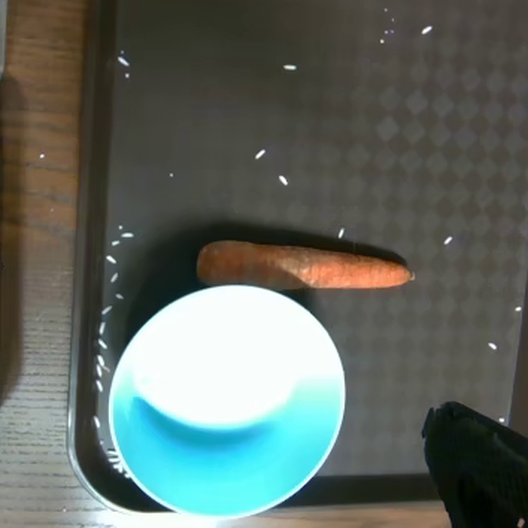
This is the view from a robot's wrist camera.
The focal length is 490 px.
Which side would I find the carrot stick at x=236, y=261 on relative to my fingers, left or right?
a: right b: left
a: right
In the direction the fingers point, how far is the bowl at x=225, y=401 ahead of the jaws?
a: 41.8 cm b: 70.2 cm c: 24.8 cm d: 14.8 cm
d: 14.8 cm
In the tool frame, what's the up/down move from the current aim to the black tray at x=337, y=120?
a: up 2.1 cm b: down 2.1 cm
a: up 2.1 cm
Robot, how far forward along the gripper's pointing direction is the carrot stick at x=236, y=261 from your fingertips?
a: 72.1 cm b: 17.6 cm c: 35.6 cm d: 146.0 cm
b: 17.6 cm
In the direction the fingers point, how far is the black tray at x=337, y=120 ahead of the jaws?
a: 22.0 cm b: 15.3 cm c: 10.6 cm
a: 22.0 cm
Relative to where the hand is now, is the black tray at x=337, y=120 left or right?
a: left b: right
b: right
For the bowl at x=225, y=401, what's the left/right correction for the gripper in cm?
right 1.9 cm
